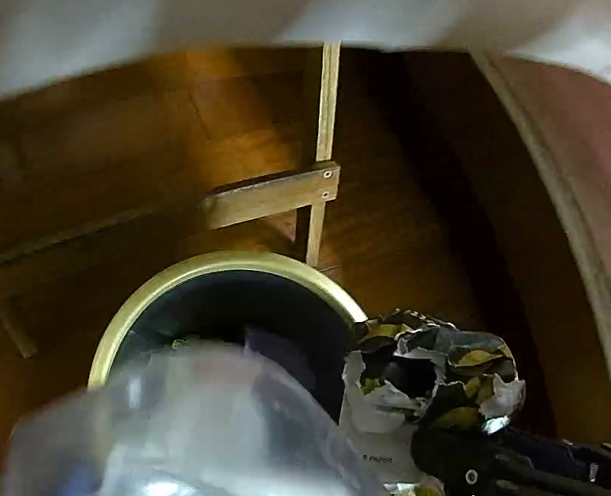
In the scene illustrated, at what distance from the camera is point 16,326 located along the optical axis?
1.427 ft

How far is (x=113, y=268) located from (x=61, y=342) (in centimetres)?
11.9

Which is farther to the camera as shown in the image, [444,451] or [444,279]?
[444,279]

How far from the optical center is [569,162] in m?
0.443

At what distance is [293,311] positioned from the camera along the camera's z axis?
0.416 meters

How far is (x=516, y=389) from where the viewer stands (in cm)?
14.5

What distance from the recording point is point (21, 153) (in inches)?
22.99

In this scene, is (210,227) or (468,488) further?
(210,227)

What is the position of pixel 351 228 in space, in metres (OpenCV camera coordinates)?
(0.071, -0.031, 0.698)

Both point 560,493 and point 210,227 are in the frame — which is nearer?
point 560,493

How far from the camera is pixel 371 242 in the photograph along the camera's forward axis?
27.60 inches

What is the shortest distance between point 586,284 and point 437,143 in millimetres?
371

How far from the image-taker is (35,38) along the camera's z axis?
62 millimetres

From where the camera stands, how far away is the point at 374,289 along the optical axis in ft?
2.216

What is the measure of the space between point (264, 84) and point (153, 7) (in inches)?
28.82

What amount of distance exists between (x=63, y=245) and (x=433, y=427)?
381 mm

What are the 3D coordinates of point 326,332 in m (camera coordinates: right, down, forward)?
(0.019, 0.074, 0.404)

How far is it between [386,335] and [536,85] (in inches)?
17.85

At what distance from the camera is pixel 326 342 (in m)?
0.411

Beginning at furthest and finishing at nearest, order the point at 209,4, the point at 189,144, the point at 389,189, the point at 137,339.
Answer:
the point at 389,189 > the point at 189,144 > the point at 137,339 > the point at 209,4

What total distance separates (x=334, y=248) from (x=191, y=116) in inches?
11.83

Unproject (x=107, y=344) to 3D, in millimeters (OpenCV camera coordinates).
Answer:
(-142, 67, 301)

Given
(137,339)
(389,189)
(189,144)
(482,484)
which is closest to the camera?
(482,484)
